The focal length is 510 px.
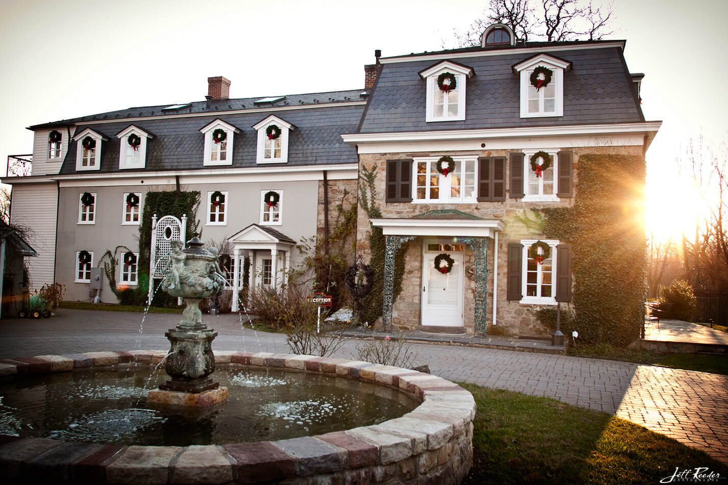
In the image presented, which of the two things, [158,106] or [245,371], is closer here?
[245,371]

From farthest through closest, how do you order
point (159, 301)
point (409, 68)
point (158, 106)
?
point (158, 106), point (159, 301), point (409, 68)

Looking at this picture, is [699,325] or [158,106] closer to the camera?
[699,325]

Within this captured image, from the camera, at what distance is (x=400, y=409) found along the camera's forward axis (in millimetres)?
5326

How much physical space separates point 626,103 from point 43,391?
15324 mm

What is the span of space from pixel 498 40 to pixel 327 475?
1823cm

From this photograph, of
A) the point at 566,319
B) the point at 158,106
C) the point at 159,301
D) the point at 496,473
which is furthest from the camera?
the point at 158,106

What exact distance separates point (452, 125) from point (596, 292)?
21.4 ft

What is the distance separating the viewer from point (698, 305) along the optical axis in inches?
885

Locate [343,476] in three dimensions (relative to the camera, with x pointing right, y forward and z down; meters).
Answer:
(-0.14, 3.36, 1.56)

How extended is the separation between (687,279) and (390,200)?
22.5 meters

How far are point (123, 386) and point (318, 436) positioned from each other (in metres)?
3.32

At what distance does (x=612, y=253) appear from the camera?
1420cm

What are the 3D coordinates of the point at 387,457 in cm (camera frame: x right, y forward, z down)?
(16, 352, 150)

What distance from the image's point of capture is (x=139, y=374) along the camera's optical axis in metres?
6.49

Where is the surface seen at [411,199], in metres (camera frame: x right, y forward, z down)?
(1.52, 15.96, -1.37)

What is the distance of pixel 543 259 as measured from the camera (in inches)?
581

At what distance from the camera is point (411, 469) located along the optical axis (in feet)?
12.1

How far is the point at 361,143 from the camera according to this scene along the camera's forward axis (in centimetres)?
1650

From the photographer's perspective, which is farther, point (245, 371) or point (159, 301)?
point (159, 301)

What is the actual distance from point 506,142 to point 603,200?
3244 millimetres

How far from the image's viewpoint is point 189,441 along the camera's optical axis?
4.12m

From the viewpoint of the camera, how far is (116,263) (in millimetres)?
21733
